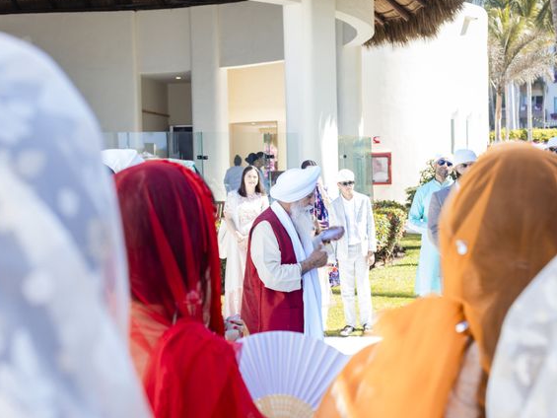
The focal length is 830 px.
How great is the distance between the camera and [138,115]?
16.8 metres

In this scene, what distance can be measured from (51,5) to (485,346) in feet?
53.2

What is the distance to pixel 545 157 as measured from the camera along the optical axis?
1.89 m

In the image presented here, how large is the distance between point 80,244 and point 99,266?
0.04 m

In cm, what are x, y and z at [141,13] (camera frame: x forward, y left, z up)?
(1666, 273, 390)

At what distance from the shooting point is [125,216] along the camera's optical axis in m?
2.16

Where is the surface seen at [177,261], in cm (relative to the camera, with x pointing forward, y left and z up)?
(215, 26, -14)

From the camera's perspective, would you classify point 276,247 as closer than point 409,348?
No

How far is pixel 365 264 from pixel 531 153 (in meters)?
7.40

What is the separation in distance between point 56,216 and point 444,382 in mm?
1040

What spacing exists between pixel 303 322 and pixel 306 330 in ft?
0.19

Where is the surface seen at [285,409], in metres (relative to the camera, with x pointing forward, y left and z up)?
(2.77, -0.02, -0.67)

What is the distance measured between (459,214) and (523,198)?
5.8 inches

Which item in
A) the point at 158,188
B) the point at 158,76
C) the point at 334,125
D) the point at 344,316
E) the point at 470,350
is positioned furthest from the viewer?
the point at 158,76

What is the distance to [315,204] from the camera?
383 inches

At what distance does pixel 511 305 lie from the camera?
1818 millimetres

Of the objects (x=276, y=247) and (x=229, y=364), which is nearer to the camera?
(x=229, y=364)

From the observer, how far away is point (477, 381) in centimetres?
179

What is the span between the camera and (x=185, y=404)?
204cm

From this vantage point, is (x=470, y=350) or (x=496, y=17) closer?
(x=470, y=350)

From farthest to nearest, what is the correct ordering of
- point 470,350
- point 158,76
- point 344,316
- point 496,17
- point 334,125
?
point 496,17 > point 158,76 > point 334,125 > point 344,316 > point 470,350

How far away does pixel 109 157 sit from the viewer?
5988 millimetres

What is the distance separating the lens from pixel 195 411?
2.05 m
